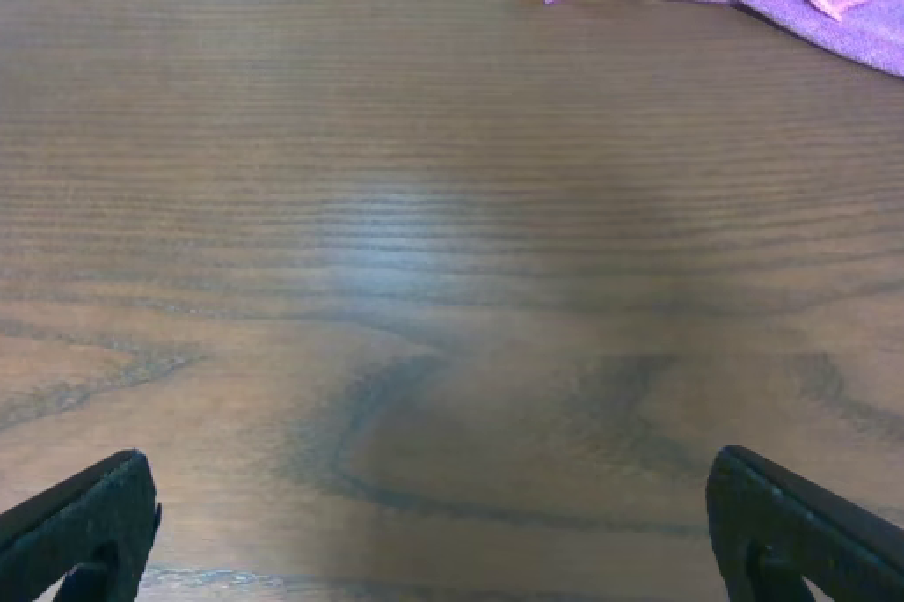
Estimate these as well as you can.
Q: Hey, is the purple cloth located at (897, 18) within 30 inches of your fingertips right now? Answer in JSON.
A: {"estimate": true}
